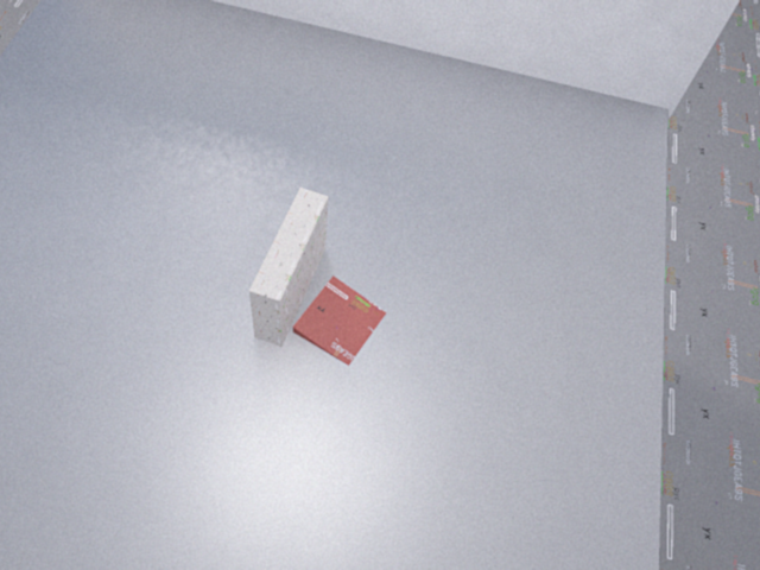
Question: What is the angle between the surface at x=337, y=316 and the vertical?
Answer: about 80°

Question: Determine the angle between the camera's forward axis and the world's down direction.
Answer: about 32°

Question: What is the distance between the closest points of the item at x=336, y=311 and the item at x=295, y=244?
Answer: about 5 millimetres

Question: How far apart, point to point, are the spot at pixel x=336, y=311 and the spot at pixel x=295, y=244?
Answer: about 140 millimetres

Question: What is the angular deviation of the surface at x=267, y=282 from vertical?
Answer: about 90°

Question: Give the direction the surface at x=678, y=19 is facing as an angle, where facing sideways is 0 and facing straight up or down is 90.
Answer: about 0°

